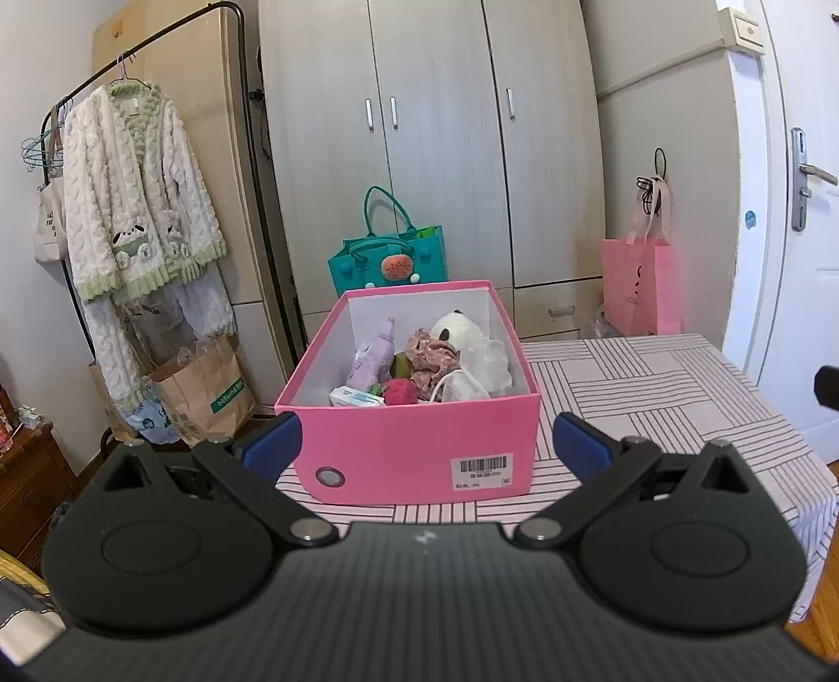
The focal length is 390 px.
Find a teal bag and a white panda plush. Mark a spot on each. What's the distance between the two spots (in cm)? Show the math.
Teal bag: at (387, 262), depth ≈ 98.9 cm
White panda plush: at (461, 328), depth ≈ 49.3 cm
Offset across the image ≈ 21.4 cm
Depth offset = 98.9 - 49.3 = 49.6 cm
Total distance = √(offset across the image² + depth offset²) = √(21.4² + 49.6²) = 54.0 cm
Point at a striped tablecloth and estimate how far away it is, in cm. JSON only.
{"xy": [655, 398], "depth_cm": 41.4}
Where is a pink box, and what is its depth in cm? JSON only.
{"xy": [413, 451], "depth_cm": 29.3}
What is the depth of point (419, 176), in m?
1.13
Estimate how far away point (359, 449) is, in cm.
29.4
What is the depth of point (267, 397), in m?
1.50
